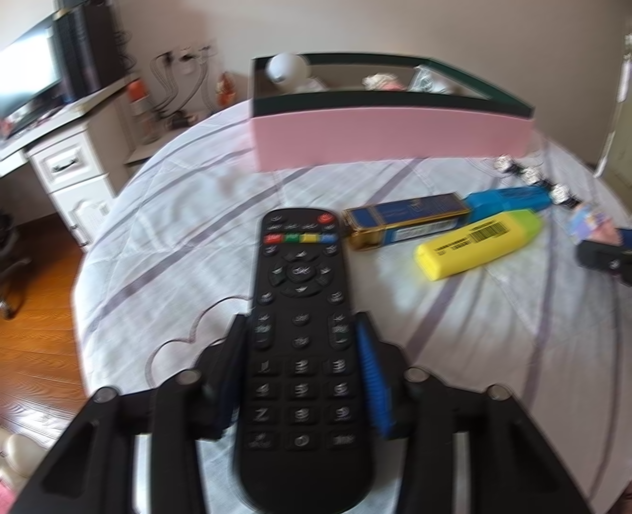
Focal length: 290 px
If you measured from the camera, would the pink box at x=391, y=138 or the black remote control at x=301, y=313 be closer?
The black remote control
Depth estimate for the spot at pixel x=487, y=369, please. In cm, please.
10.3 cm
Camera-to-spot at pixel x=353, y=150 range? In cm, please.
21.7 cm
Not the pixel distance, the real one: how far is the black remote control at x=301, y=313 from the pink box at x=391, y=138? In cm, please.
16.9 cm
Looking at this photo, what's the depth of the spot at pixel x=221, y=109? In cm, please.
116.5 cm
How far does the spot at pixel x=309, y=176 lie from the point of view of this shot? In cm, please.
20.5 cm
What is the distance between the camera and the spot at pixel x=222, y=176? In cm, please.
20.7 cm
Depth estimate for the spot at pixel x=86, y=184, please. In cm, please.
73.9 cm
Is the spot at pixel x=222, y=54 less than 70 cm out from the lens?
No
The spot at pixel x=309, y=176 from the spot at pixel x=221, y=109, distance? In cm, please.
122.4 cm
